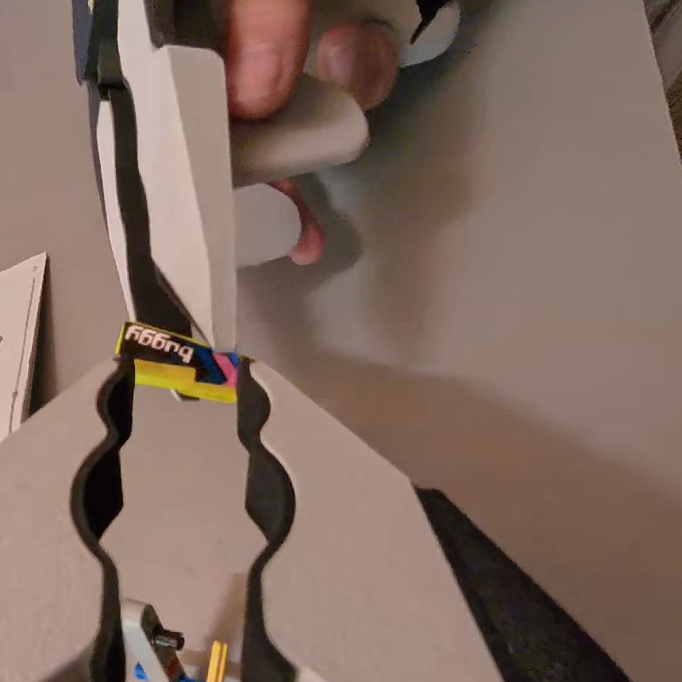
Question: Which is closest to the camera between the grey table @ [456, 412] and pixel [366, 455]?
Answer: pixel [366, 455]

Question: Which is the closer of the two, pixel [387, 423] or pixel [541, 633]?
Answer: pixel [541, 633]

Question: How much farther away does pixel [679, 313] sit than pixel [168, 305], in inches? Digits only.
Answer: 1.4

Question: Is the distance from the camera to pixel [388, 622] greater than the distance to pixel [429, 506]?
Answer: no

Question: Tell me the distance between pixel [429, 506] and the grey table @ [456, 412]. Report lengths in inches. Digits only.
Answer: 4.4

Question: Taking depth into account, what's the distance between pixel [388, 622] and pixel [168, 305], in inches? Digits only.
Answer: 4.6

